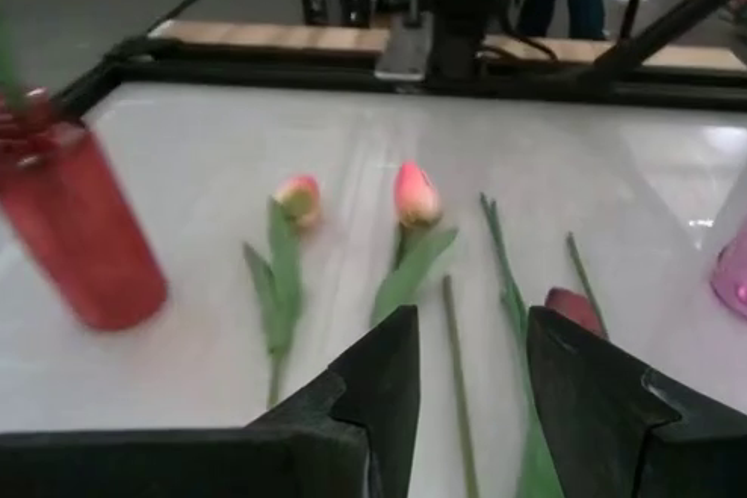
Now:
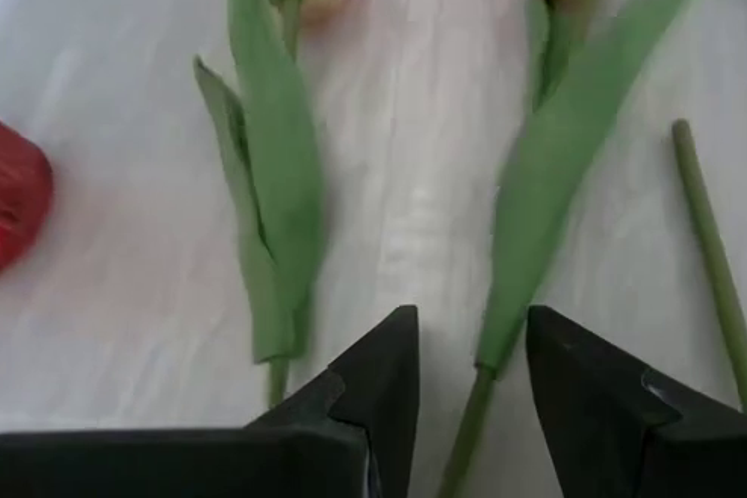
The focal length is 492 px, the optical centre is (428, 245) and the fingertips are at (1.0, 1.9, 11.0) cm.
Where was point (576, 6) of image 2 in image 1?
[414, 233]
